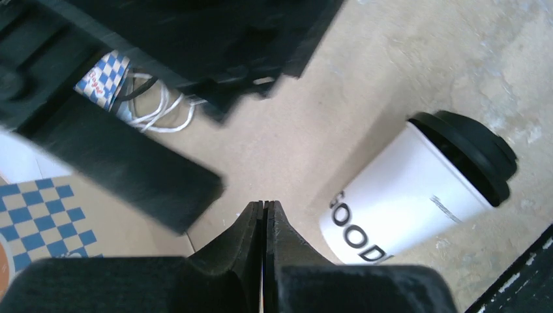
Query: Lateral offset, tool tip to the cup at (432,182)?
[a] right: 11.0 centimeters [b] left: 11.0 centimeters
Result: [a] right: 11.0 centimeters
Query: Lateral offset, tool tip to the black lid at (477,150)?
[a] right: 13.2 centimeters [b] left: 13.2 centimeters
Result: [a] right: 13.2 centimeters
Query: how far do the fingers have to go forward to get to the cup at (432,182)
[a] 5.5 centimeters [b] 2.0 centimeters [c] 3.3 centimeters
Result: [c] 3.3 centimeters
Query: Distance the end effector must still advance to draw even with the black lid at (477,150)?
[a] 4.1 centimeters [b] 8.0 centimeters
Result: [a] 4.1 centimeters
